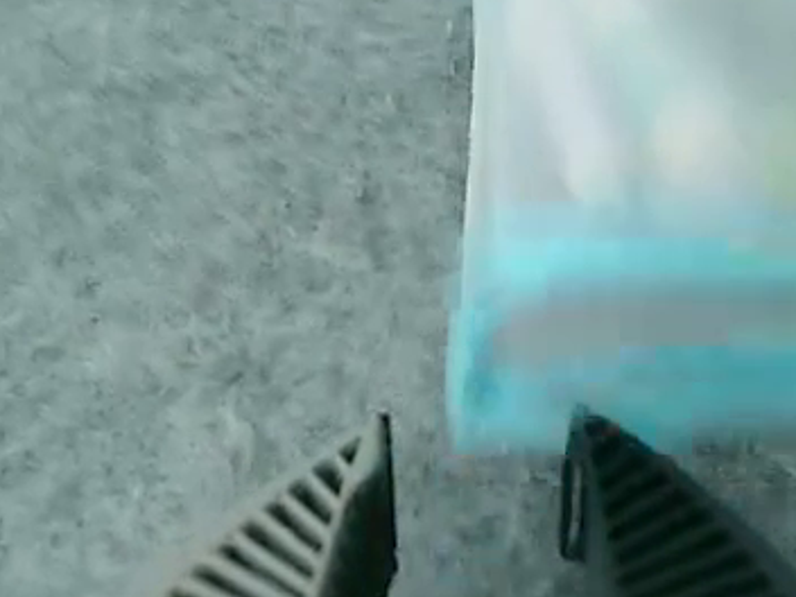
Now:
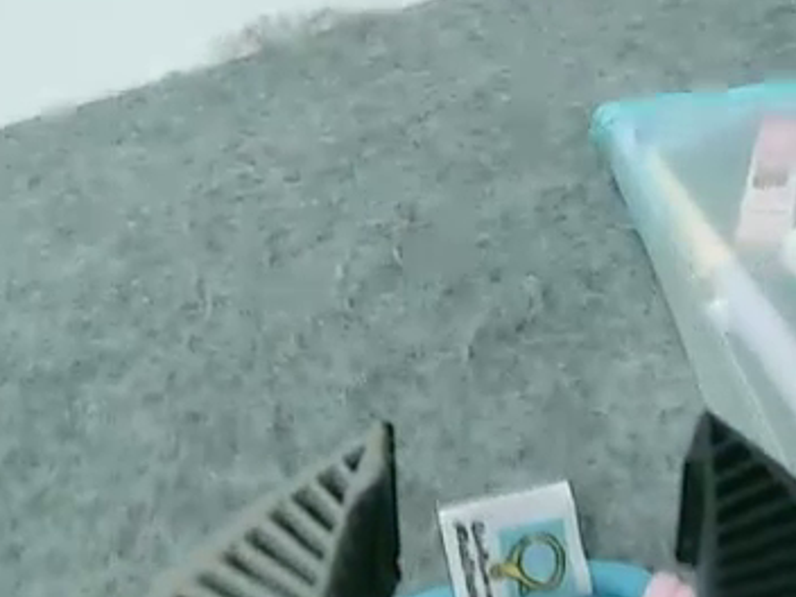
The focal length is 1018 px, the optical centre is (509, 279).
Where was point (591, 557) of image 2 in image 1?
moved
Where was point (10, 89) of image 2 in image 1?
out of view
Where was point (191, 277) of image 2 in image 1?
out of view
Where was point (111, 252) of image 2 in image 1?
out of view
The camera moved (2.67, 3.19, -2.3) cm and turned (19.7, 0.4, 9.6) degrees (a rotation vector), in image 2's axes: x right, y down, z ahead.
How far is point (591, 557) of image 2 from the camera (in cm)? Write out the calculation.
In image 1: it moved, so can't triangulate
Depth ≈ 21.7 cm
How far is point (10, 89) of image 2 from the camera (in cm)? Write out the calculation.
In image 1: out of view, so can't triangulate
Depth ≈ 38.2 cm
